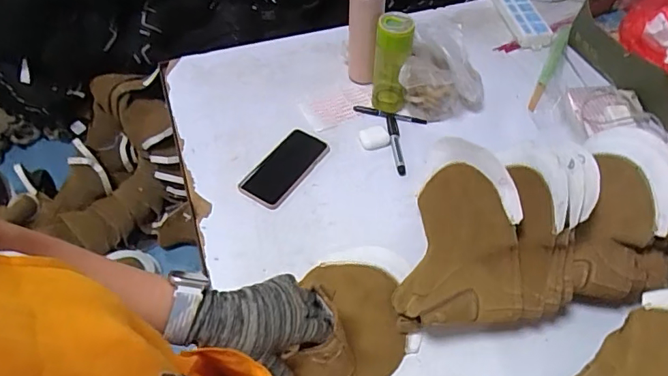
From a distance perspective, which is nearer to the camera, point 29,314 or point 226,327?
point 29,314

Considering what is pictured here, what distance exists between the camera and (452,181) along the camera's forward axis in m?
0.678

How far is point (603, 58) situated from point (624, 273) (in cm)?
55.9

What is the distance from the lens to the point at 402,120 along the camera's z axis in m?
0.937

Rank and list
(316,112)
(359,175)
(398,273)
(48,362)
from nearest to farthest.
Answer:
(48,362), (398,273), (359,175), (316,112)

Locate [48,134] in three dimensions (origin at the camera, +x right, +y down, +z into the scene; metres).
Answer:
(-1.140, -0.220, 2.037)

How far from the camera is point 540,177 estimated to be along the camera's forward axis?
0.655 meters

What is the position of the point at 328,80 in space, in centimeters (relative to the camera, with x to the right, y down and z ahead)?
(-1.1, -22.7, 102.3)

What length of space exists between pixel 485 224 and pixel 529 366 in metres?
0.204

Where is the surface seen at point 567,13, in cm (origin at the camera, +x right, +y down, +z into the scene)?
(63.7, -47.4, 125.7)

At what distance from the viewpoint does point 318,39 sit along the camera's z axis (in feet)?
3.627

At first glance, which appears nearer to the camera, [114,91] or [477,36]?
[477,36]

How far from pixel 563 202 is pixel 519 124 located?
38.0 centimetres

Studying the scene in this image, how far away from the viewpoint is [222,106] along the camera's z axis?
995 millimetres

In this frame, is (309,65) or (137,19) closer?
(309,65)

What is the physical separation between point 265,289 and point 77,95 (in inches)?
62.89

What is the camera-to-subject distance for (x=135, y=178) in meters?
1.720

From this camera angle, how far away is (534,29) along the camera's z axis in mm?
1085

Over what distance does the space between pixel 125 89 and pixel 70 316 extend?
153.5 cm

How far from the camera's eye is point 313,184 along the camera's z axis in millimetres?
840

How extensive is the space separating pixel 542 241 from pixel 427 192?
17.9cm

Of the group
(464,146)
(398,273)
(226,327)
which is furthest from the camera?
(398,273)

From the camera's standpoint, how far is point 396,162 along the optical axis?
876 mm
